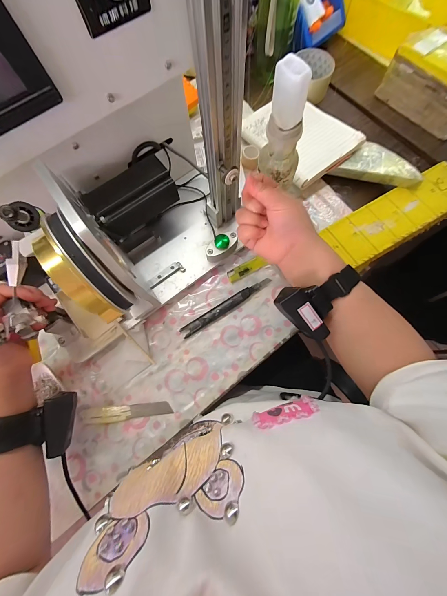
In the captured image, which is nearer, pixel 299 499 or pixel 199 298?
pixel 299 499

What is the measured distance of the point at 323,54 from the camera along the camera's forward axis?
48.2 cm

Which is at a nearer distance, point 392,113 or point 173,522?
point 173,522

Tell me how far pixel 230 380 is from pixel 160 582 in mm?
228

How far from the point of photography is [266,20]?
1.396 feet

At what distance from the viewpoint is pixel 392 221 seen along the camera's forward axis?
0.40m

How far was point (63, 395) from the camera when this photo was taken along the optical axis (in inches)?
12.24

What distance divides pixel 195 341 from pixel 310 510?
25.6 centimetres

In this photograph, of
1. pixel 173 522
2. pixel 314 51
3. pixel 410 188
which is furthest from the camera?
pixel 314 51

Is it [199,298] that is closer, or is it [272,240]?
[272,240]

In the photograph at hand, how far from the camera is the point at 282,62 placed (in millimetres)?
221

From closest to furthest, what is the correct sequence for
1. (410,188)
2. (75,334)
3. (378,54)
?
(75,334) → (410,188) → (378,54)

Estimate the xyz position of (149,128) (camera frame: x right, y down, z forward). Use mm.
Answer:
(-103, -238, 346)

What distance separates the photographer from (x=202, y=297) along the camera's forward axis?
40.5 centimetres

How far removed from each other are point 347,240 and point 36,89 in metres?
0.41

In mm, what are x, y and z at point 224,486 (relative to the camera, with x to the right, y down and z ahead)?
(1, 160, 208)

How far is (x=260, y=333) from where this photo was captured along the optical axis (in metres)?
0.39

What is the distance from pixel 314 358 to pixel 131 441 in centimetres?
33.8

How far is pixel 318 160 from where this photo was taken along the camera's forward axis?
0.43 metres

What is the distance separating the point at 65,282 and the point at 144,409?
0.22m

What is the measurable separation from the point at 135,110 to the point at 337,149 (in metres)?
0.33

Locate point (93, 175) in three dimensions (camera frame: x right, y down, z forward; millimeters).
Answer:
(-179, -169, 340)

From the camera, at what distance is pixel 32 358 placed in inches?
12.30
